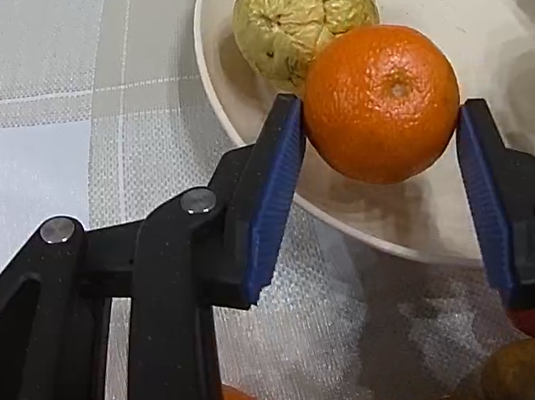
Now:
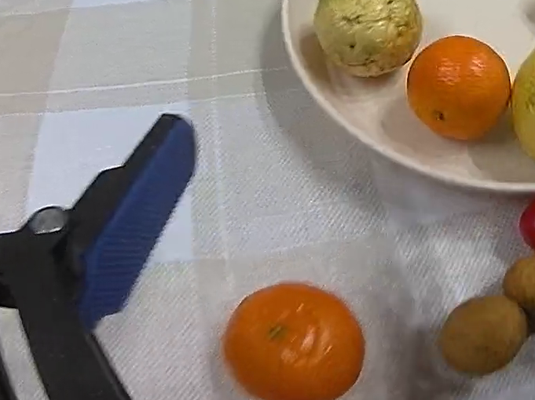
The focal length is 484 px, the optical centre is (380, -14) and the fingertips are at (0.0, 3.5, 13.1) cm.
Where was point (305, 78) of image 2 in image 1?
[215, 94]
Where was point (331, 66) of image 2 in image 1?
[259, 76]
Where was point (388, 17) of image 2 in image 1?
[321, 20]
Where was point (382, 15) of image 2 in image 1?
[313, 16]
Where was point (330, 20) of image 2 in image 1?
[246, 16]
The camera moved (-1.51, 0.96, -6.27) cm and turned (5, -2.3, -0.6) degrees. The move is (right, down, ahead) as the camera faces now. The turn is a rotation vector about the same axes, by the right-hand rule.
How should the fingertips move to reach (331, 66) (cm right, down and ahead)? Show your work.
Match in image 1: (259, 76)
Lens distortion: small
With the camera's turn undone = (259, 76) rotated by (-5, 2.3, 0.6) degrees = (276, 118)
Parallax in x = 276 - 331 = -55 px
Pixels from centre = 276 - 380 = -104 px
Depth = (focal length × move right - pixels from centre × move ahead) / parallax = (484 × (-1.51) - (-104) × (-6.27)) / (-55) = (-730.84 - 652.08) / (-55) = -1382.92 / (-55) = 25.1 cm
Right of the camera = (x - centre x) × depth / focal length = (331 - 380) × 25.1 / 484 = -2.5 cm
Down from the camera = (y - centre y) × depth / focal length = (66 - (-14)) × 25.1 / 484 = 4.1 cm
Offset = (right, down, depth) - fingertips = (-2.5, 4.1, 25.1) - (0.0, 3.5, 13.1) = (-2.5, 0.6, 12.0) cm
Between the fingers? no
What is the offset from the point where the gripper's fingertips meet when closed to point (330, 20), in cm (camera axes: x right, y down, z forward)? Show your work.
Match in image 1: (246, 16)
Lens distortion: small
With the camera's turn undone = (246, 16) rotated by (-5, 2.3, 0.6) degrees = (265, 57)
Parallax in x = 265 - 330 = -65 px
Pixels from centre = 265 - 380 = -115 px
Depth = (focal length × move right - pixels from centre × move ahead) / parallax = (484 × (-1.51) - (-115) × (-6.27)) / (-65) = (-730.84 - 721.05) / (-65) = -1451.89 / (-65) = 22.3 cm
Right of the camera = (x - centre x) × depth / focal length = (330 - 380) × 22.3 / 484 = -2.3 cm
Down from the camera = (y - centre y) × depth / focal length = (20 - (-14)) × 22.3 / 484 = 1.6 cm
Offset = (right, down, depth) - fingertips = (-2.3, 1.6, 22.3) - (0.0, 3.5, 13.1) = (-2.3, -1.9, 9.2) cm
Between the fingers? no
